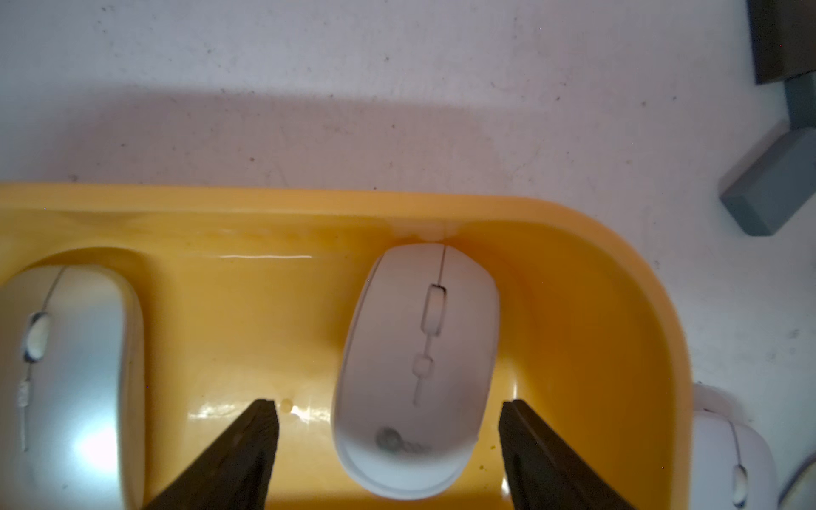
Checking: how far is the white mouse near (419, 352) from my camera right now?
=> Approx. 8.9 cm
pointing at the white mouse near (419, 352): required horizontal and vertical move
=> Right: 0.6 cm / up: 2.3 cm
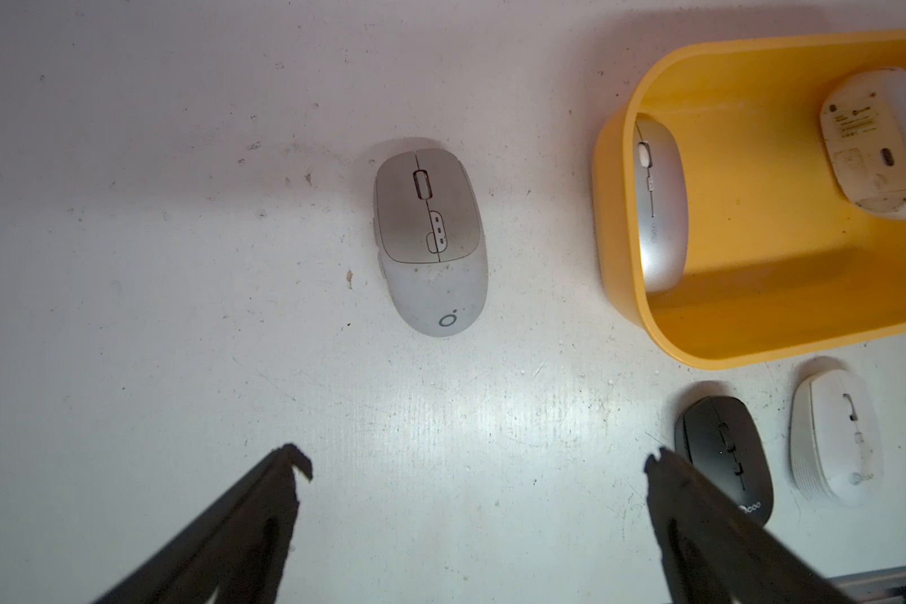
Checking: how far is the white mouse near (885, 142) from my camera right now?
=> Approx. 24.4 cm
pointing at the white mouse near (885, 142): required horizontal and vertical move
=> Right: 26.8 cm / up: 4.1 cm
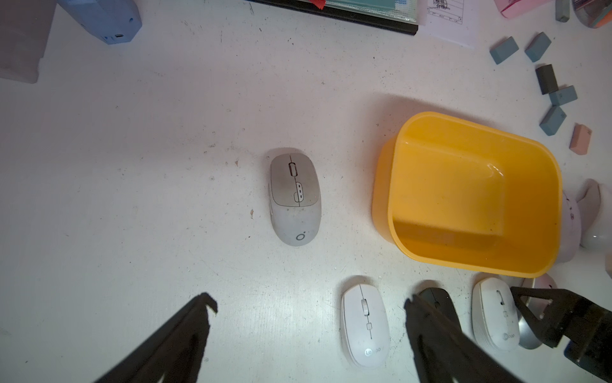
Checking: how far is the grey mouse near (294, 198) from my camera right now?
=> Approx. 24.7 cm
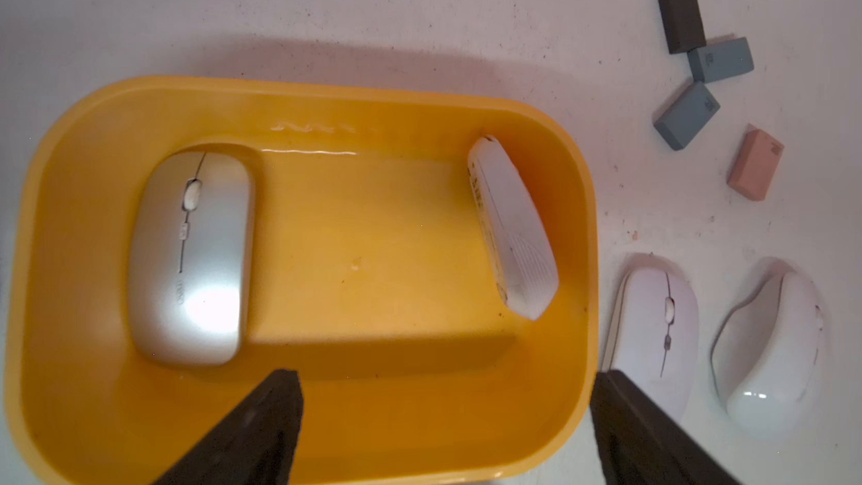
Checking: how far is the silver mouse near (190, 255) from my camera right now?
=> Approx. 18.3 cm
